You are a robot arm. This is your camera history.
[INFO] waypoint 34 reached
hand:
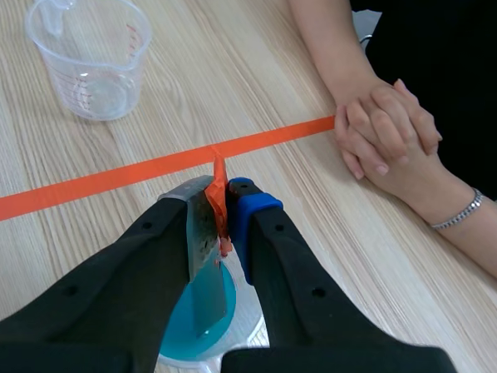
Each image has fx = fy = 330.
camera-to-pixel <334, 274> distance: 12.9 inches
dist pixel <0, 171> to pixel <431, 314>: 17.1 inches
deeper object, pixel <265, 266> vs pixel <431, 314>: pixel <431, 314>
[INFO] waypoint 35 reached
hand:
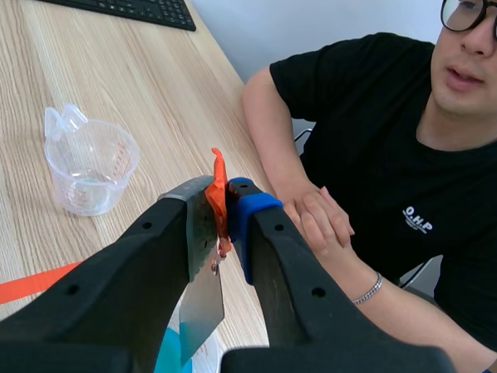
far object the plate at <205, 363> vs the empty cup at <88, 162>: the empty cup
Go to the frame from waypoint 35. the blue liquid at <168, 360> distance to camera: 12.8 inches
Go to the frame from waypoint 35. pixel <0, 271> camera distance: 12.9 inches
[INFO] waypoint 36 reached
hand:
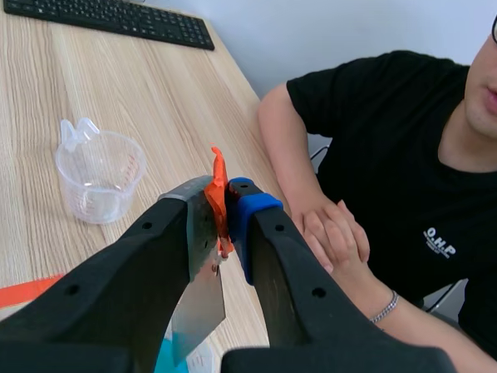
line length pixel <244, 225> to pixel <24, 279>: 13.4 inches
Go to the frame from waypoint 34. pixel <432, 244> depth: 15.2 inches
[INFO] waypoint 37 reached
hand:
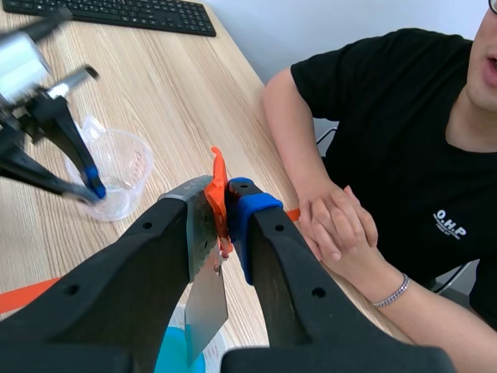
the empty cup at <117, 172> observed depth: 17.5 inches
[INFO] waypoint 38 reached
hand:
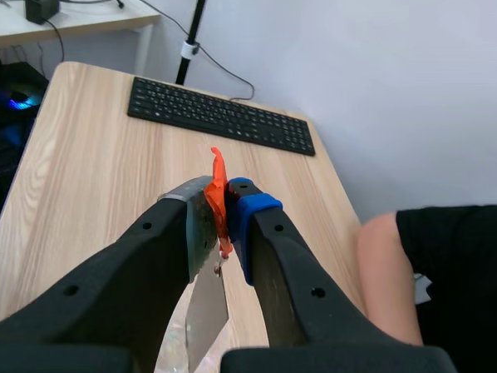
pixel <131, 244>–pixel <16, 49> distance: 48.9 inches
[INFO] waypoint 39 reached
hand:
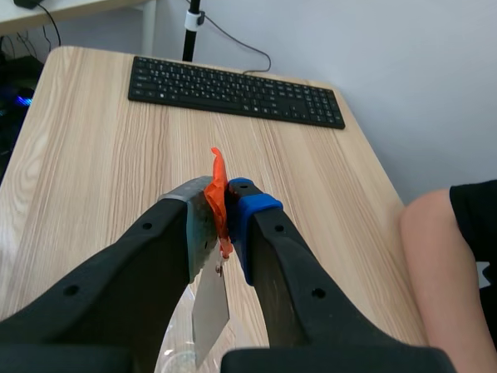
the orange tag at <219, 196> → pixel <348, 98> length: 28.1 inches
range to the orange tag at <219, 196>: 4.6 inches
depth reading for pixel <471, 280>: 16.1 inches
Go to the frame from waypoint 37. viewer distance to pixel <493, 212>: 18.8 inches
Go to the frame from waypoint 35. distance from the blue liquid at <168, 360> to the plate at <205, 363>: 1.6 inches
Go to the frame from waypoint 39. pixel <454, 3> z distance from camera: 21.9 inches
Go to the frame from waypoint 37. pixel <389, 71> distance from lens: 21.0 inches
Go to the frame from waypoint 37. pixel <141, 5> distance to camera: 28.0 inches
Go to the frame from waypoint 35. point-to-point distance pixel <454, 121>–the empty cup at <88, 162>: 20.6 inches
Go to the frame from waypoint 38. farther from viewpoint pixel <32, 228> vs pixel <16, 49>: pixel <16, 49>
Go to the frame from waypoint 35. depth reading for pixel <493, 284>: 19.0 inches
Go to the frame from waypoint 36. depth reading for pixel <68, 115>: 19.3 inches
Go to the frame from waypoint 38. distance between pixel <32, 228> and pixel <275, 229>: 16.8 inches
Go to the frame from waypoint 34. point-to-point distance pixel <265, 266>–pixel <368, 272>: 11.3 inches
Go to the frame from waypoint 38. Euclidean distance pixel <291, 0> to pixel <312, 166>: 15.2 inches
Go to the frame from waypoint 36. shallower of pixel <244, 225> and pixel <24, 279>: pixel <244, 225>
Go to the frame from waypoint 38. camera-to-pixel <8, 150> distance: 43.8 inches
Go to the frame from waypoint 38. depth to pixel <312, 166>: 28.7 inches
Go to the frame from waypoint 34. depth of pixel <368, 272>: 13.4 inches
